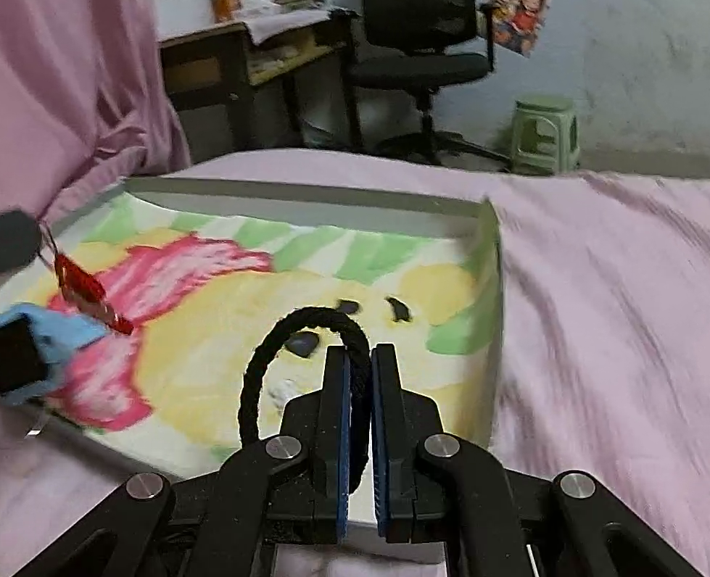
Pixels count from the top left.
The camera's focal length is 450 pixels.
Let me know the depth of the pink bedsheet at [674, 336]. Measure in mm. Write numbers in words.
Two hundred twenty millimetres
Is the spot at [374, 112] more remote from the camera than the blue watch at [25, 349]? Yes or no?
Yes
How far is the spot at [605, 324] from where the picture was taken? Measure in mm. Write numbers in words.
Two hundred forty millimetres
